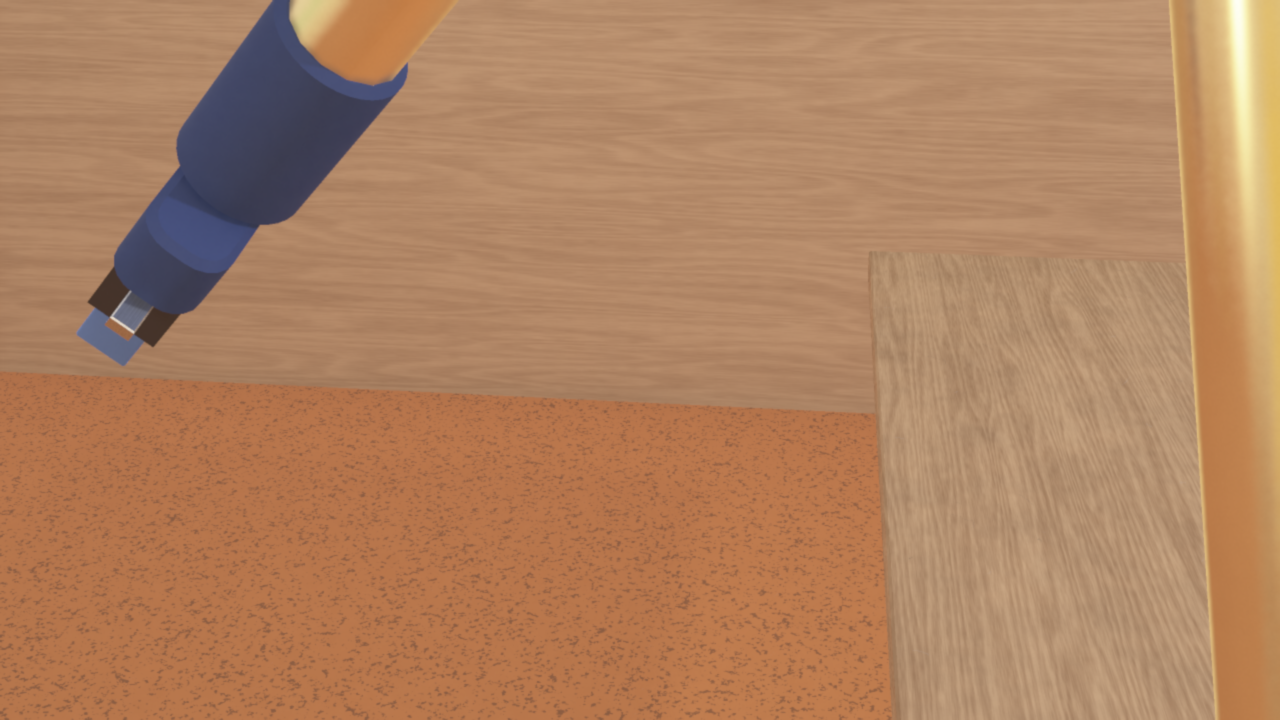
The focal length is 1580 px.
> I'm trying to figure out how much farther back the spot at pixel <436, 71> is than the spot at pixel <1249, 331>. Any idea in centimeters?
291
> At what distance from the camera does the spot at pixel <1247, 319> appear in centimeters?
42
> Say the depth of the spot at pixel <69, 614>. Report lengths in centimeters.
264
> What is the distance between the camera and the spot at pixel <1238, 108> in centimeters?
40
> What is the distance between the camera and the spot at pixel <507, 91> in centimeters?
333
